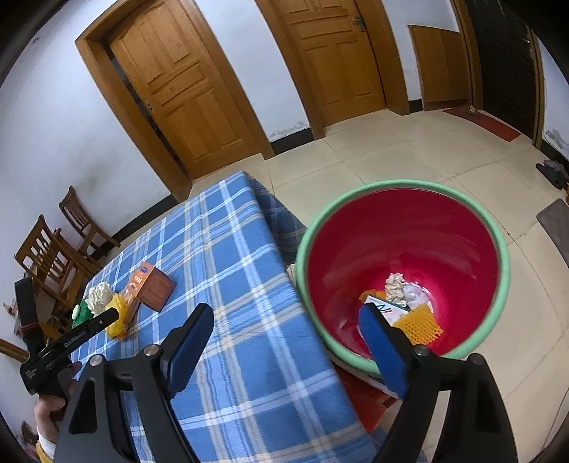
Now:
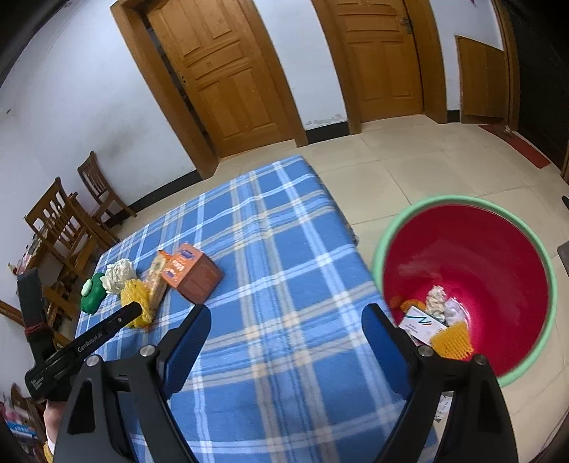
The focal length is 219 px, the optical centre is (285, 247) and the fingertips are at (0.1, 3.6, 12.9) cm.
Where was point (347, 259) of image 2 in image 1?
[264, 257]
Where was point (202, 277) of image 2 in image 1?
[157, 287]
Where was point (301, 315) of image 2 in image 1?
[227, 308]
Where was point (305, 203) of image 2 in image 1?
[238, 215]
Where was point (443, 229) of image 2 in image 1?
[382, 215]
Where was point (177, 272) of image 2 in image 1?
[137, 285]
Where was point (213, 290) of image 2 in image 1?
[169, 297]
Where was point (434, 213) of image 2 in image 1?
[367, 200]
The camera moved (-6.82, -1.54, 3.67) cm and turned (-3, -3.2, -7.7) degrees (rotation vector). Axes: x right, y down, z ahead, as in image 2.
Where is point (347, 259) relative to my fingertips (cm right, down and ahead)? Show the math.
Same point in image 1: (264, 257)
Lens distortion: small
With the camera's turn undone = (264, 257) rotated by (3, 3.2, 7.7) degrees = (276, 243)
Shift in x = 276 - 347 = -71 px
Pixels from centre = 276 - 285 = -9 px
Depth = (focal length · move right - pixels from centre · move ahead) / shift = (219 · (-6.82) - (-9) · 3.67) / (-71) = (-1493.58 - (-33.03)) / (-71) = -1460.55 / (-71) = 20.6 cm
Right of the camera ≈ 6.0 cm
Down from the camera ≈ 1.2 cm
From the fingertips = (right, down, depth) - fingertips = (6.0, 1.2, 20.6) - (0.1, 3.6, 12.9) = (5.9, -2.4, 7.7) cm
Between the fingers? no
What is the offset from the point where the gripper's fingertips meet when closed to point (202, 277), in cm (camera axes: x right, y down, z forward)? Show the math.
Same point in image 1: (157, 287)
Lens distortion: too large to triangulate
Depth by eye ≈ 21.6 cm
Right of the camera ≈ -8.6 cm
Down from the camera ≈ 3.1 cm
From the fingertips = (right, down, depth) - fingertips = (-8.6, 3.1, 21.6) - (0.1, 3.6, 12.9) = (-8.7, -0.5, 8.7) cm
Between the fingers? no
